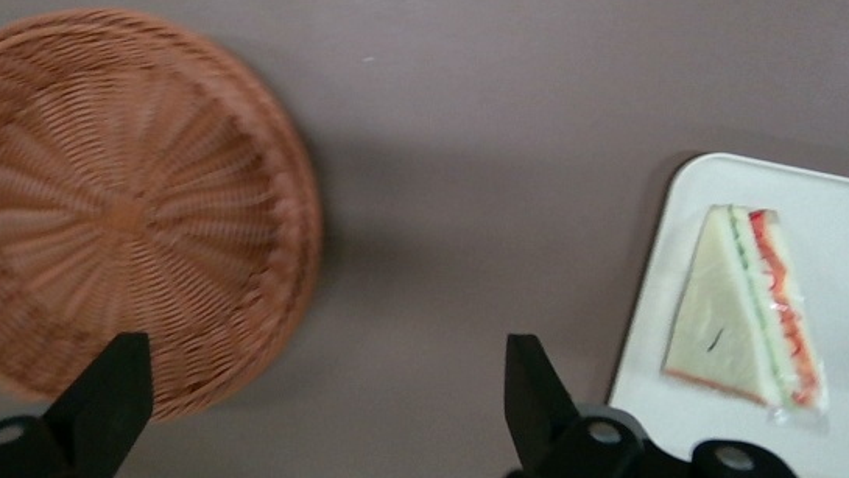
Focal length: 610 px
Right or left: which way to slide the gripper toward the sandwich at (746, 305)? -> Right, no doubt.
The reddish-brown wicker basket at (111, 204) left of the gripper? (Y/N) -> Y.
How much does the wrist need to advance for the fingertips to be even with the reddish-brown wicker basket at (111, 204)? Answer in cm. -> Close to 29.2 centimetres.
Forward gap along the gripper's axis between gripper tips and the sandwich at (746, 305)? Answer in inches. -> Approximately 11.4 inches.
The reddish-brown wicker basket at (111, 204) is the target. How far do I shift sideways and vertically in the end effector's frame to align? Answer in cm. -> It's 18.8 centimetres left and 3.8 centimetres down in the gripper's frame.
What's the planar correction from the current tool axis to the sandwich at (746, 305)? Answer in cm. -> To center the sandwich at (746, 305) on the tool axis, the gripper moves 30.3 centimetres right and 12.0 centimetres down.
